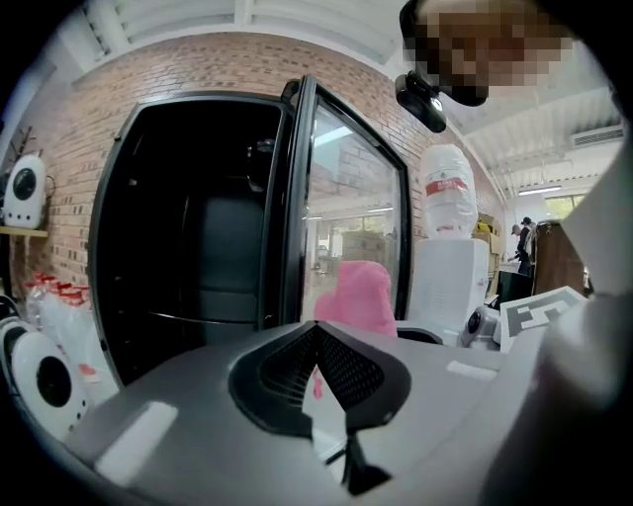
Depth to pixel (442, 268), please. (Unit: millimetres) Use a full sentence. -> The estimated depth of pixel (442, 268) from the camera is 499 mm.
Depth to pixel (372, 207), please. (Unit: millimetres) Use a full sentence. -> The estimated depth of pixel (372, 207) from the camera is 309 mm.
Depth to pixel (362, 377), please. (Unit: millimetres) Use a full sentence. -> The estimated depth of pixel (362, 377) from the camera is 60 mm.
